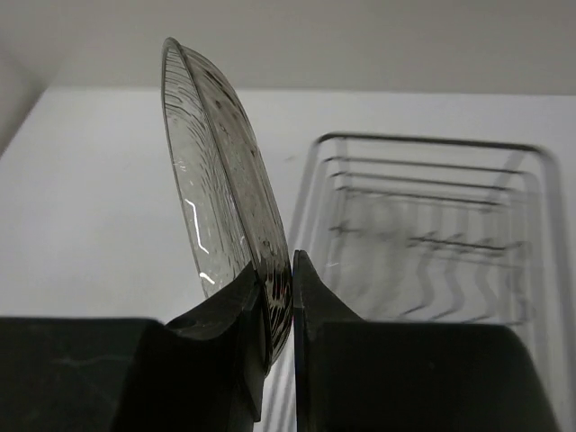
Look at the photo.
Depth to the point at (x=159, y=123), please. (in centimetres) 63.2 cm
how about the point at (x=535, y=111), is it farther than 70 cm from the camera No
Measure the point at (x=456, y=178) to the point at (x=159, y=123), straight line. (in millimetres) 501 mm
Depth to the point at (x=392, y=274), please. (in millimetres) 438 mm
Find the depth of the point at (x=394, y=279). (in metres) 0.436 m
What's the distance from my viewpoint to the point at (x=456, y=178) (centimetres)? 48.0 cm
